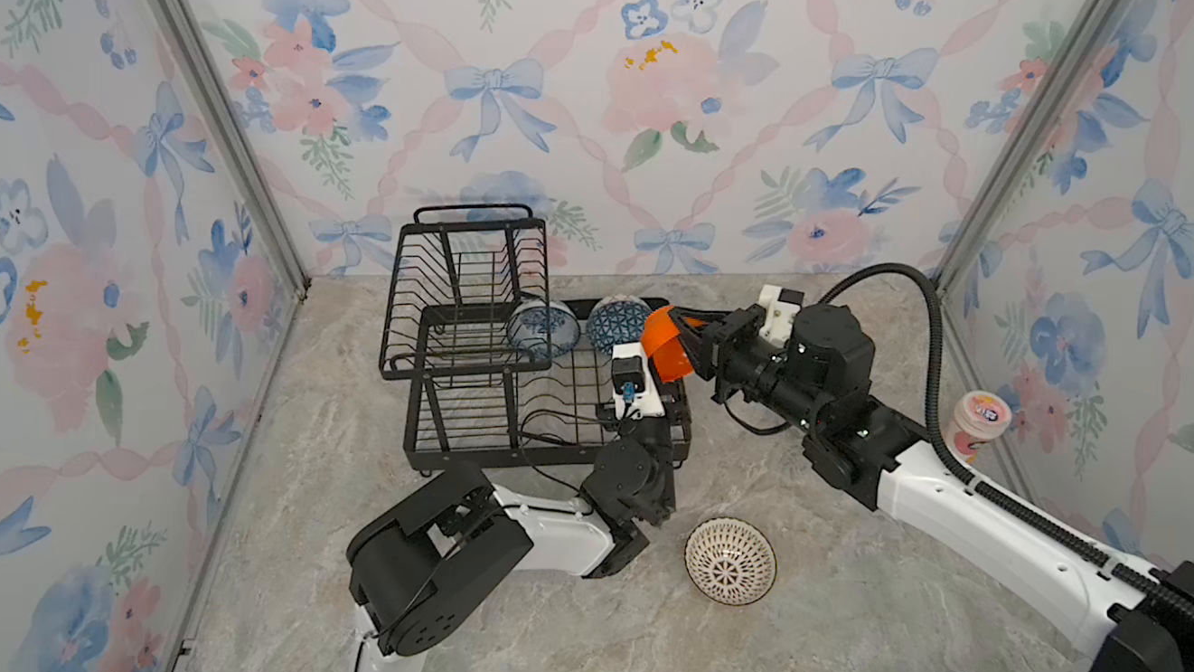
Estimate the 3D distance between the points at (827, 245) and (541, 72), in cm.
58.8
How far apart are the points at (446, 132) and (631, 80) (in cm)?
29.0
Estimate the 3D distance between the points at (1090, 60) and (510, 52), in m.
0.78
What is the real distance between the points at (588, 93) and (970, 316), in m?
0.77
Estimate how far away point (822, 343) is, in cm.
57.0
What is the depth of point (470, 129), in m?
1.03
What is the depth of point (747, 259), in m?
1.23
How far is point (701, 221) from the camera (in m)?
1.16
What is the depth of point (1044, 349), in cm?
99.9
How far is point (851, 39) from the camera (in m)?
0.93
